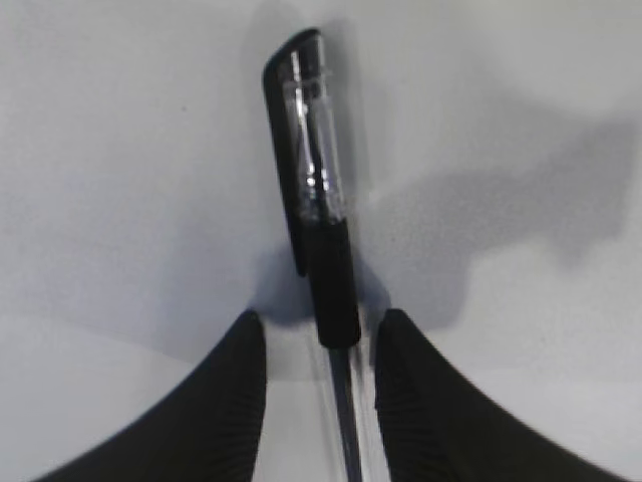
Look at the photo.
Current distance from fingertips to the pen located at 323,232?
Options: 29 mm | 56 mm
29 mm
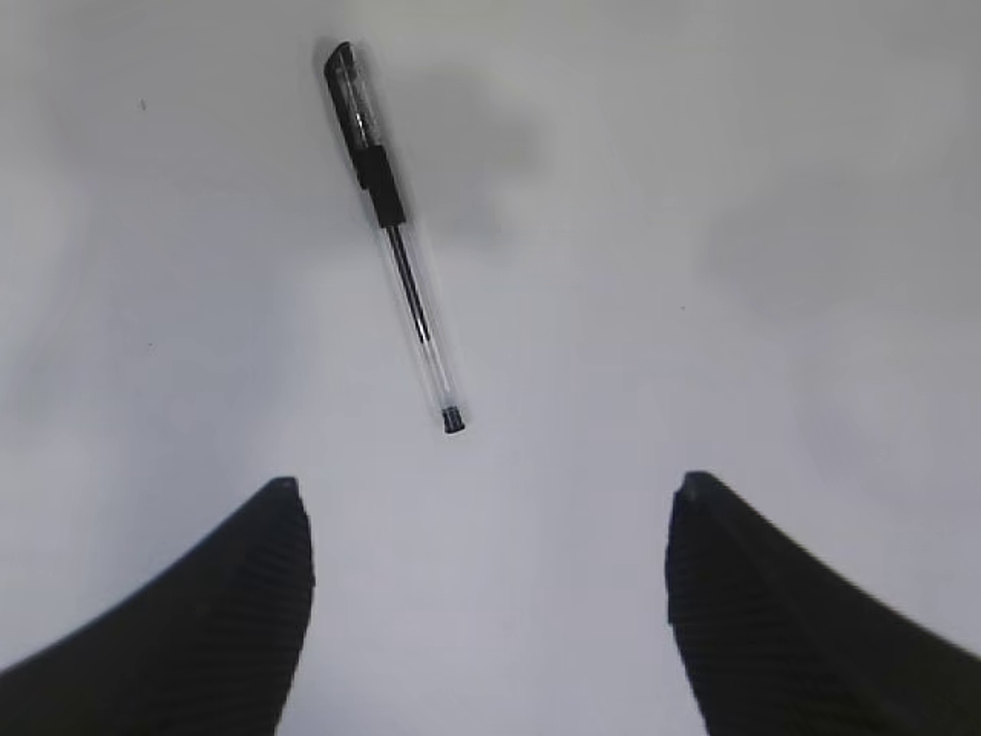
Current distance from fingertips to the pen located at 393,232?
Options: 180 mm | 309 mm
180 mm
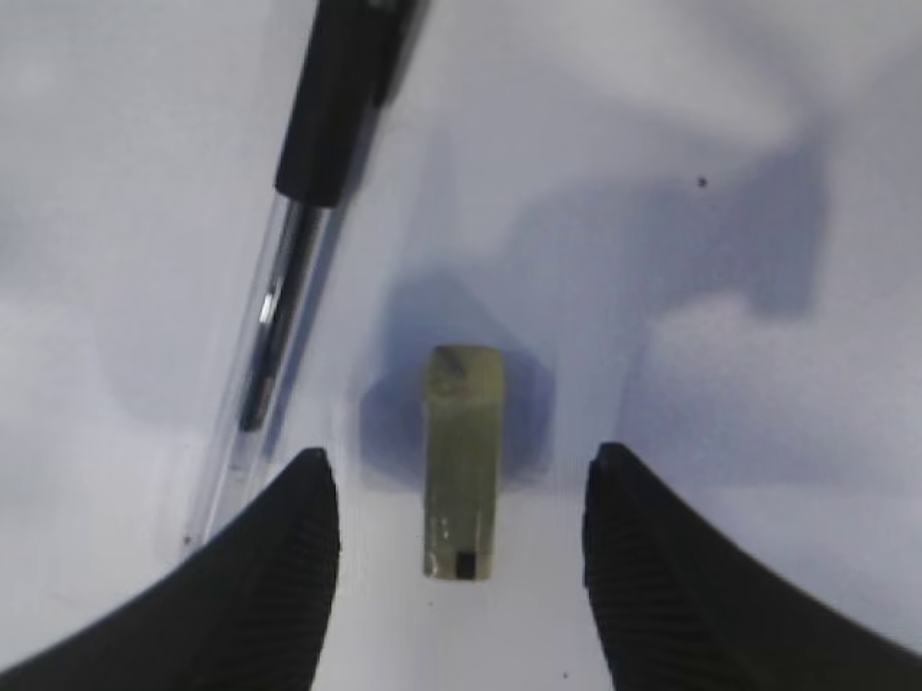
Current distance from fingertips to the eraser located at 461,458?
13 mm.
